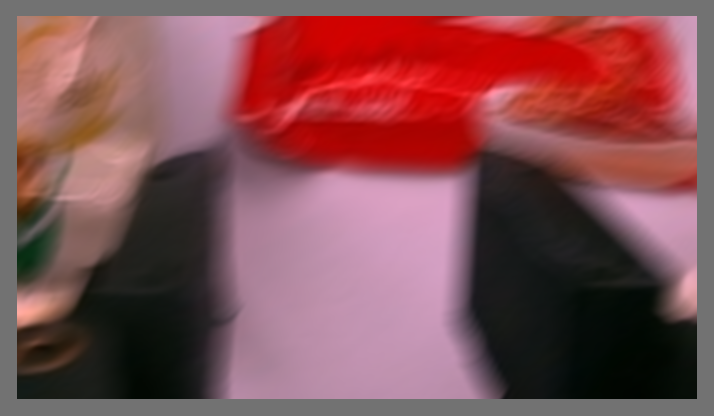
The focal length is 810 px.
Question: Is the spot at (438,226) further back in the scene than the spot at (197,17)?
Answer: No.

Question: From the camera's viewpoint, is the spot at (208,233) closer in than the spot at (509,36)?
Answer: Yes.

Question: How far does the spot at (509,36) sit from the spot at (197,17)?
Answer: 10.7 centimetres.

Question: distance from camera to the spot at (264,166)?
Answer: 24.3 centimetres.

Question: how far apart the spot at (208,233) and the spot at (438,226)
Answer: 15.6 centimetres.

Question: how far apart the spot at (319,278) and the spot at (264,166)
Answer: 4.2 centimetres.

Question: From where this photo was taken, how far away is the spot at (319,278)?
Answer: 22.2 centimetres.

